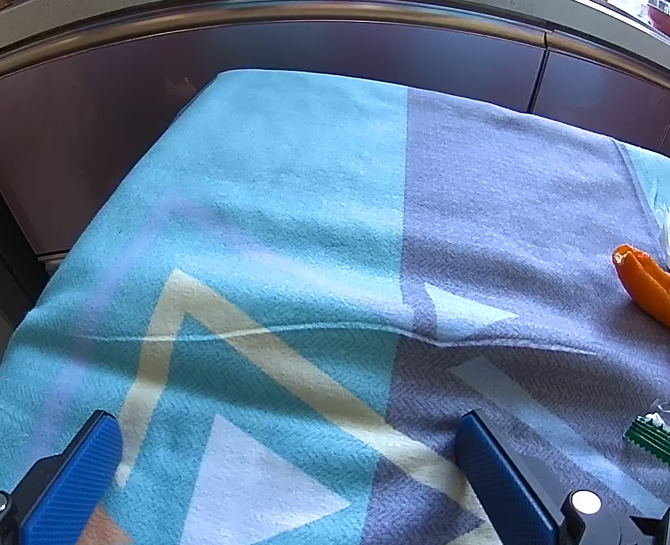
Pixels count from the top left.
how far away is the point at (384, 527) from the camera in this shot
[A] 9 centimetres
[B] 5 centimetres
A
So how far away from us is the point at (36, 478) in this picture?
[A] 6 centimetres
[B] 13 centimetres
A
Measure the point at (519, 14) to the point at (36, 478), straight line.
[A] 111 centimetres
[B] 54 centimetres
[C] 26 centimetres
B
Find the real distance, not the image one, between the point at (230, 266) and the point at (585, 396).
[A] 27 centimetres
[B] 13 centimetres
[C] 7 centimetres
[D] 3 centimetres
B
Which is further into the scene, the point at (519, 14) or the point at (230, 266)?
[A] the point at (519, 14)
[B] the point at (230, 266)
A
